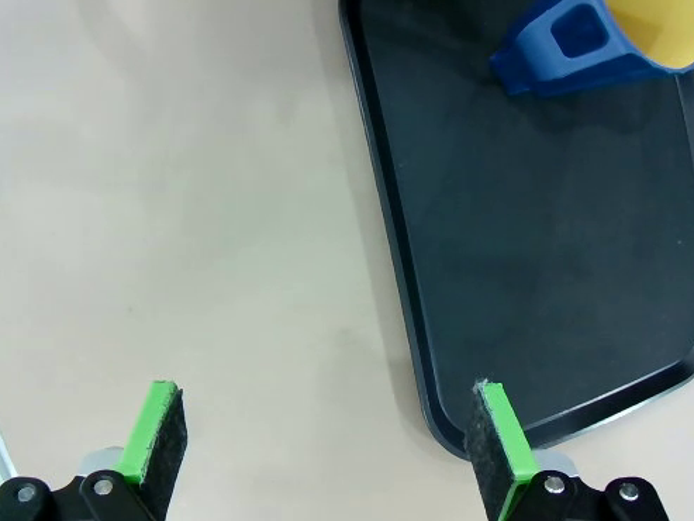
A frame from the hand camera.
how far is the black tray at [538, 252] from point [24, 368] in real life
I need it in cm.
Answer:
33.7 cm
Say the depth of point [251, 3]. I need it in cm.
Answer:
27.2 cm
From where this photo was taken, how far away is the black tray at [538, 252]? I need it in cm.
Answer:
30.9 cm
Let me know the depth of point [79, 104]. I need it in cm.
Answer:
26.4 cm
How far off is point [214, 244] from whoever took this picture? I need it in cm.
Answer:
28.4 cm
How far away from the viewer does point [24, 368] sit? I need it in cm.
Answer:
27.4 cm
